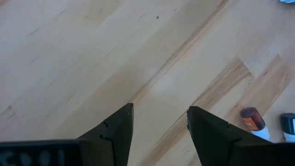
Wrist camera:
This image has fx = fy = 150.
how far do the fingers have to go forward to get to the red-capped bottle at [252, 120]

Estimated 5.3 cm.

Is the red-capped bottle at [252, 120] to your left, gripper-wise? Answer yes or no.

no

